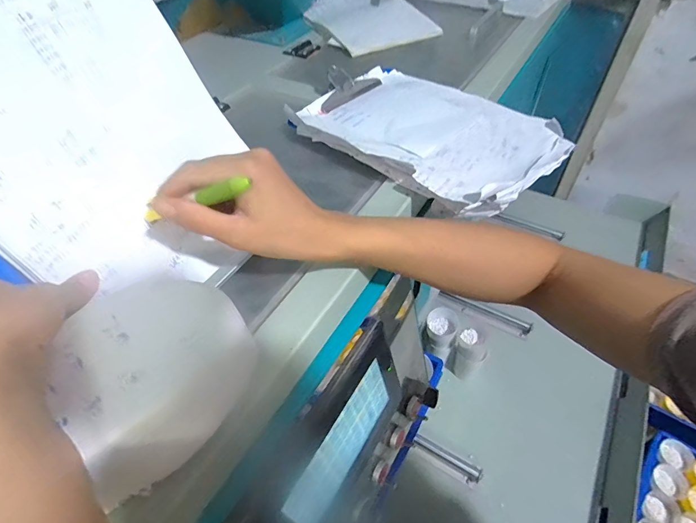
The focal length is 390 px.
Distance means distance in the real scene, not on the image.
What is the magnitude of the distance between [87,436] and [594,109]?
158.4cm

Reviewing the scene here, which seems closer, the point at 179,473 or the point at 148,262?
the point at 179,473

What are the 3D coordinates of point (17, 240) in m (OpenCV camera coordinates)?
(-0.229, -0.015, 0.267)

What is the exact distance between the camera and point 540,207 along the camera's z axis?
1.24 m

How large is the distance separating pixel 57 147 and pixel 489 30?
2.555 feet

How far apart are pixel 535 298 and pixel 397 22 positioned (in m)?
0.60

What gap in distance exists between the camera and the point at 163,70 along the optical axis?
333 millimetres

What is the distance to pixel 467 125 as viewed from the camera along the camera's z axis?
457 mm

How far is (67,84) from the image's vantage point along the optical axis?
0.28 metres

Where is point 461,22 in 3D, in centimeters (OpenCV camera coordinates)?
(23.0, -48.5, 77.9)

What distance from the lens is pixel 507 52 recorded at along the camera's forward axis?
78.0cm

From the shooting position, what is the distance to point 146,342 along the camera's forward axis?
232mm

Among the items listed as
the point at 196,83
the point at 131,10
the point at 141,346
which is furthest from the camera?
the point at 196,83

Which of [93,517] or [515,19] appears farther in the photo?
[515,19]

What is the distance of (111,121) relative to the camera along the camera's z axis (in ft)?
1.01

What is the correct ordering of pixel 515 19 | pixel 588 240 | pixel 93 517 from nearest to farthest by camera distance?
1. pixel 93 517
2. pixel 515 19
3. pixel 588 240

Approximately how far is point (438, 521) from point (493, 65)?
0.89 metres

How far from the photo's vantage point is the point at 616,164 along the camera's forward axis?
4.559 feet

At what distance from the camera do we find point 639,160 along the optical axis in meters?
1.32

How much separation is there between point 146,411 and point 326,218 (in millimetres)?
172

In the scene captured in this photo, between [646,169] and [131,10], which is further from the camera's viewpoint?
[646,169]

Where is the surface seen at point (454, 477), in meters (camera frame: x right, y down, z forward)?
(0.200, 0.405, 0.731)

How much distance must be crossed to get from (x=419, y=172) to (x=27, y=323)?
1.105 ft
